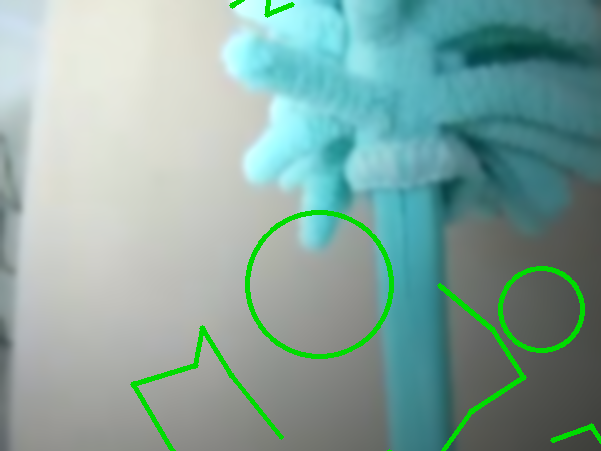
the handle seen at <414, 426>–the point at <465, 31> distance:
5.8 cm
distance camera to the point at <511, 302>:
37.6 cm
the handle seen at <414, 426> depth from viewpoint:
11.8 cm
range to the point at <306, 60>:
11.8 cm
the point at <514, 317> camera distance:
37.4 cm
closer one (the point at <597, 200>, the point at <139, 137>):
The point at <597, 200>
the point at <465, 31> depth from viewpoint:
12.0 cm
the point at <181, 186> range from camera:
49.6 cm
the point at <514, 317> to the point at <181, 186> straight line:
21.8 cm
